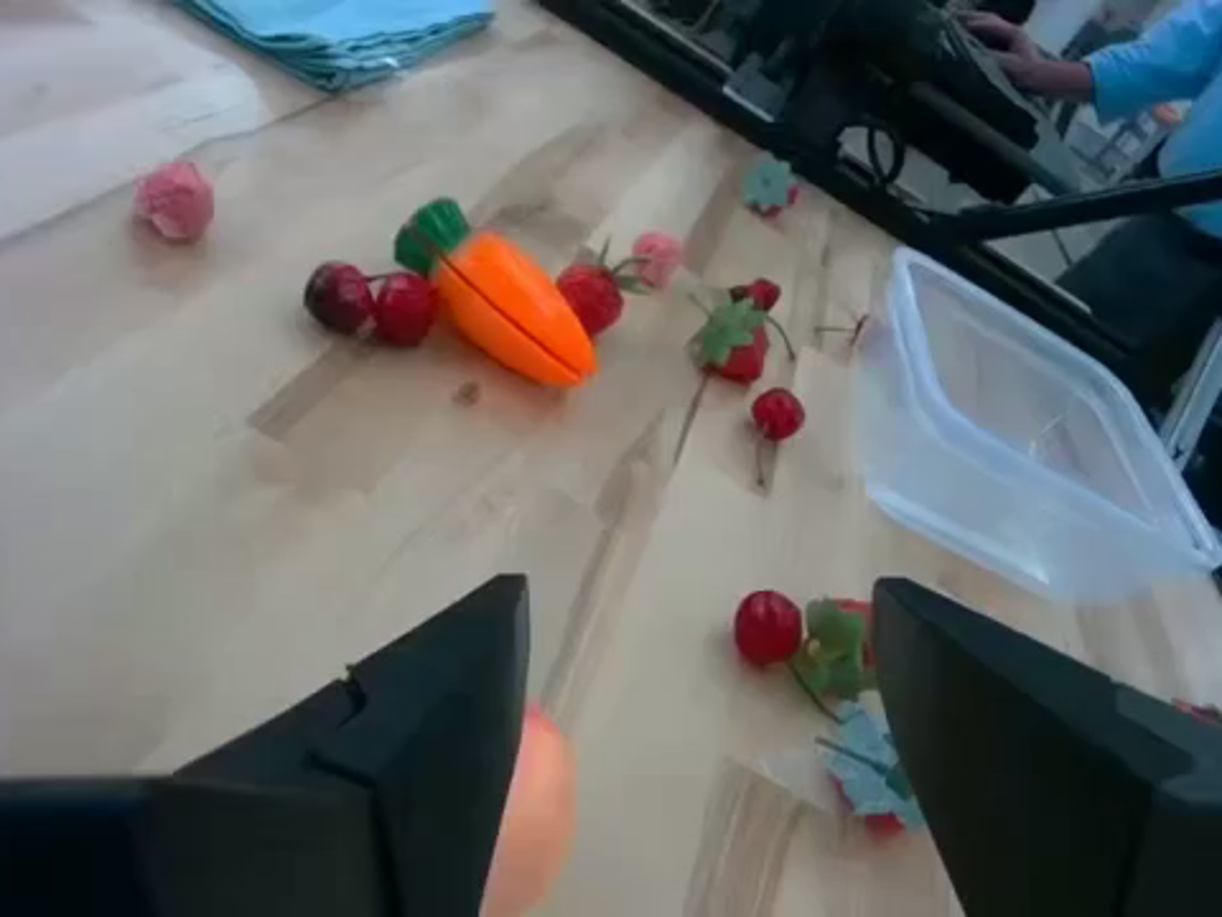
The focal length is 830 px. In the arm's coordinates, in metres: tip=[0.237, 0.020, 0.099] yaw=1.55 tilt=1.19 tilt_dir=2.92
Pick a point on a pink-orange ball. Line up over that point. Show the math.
Pink-orange ball: at (538, 803)
Spot straight below the gripper: (413, 913)
Error right in the picture ~ 0.016 m
Error up in the picture ~ 0.016 m
Picture right, in the arm's axes = (cos(yaw), sin(yaw)) = (cos(1.55), sin(1.55)) = (0.021, 1.000)
Picture up, in the arm's axes = (-sin(yaw), cos(yaw)) = (-1.000, 0.021)
Move = error right * picture right + error up * picture up = 0.016 * (0.021, 1.000) + 0.016 * (-1.000, 0.021) = (-0.016, 0.016) m
Goal = tip + move = (0.237, 0.020) + (-0.016, 0.016) = (0.221, 0.036) m
Length of the move = sqrt((-0.016)**2 + 0.016**2) = 0.023 m
Already lined up (within 0.02 m)? 0.023 >= 0.02, so no
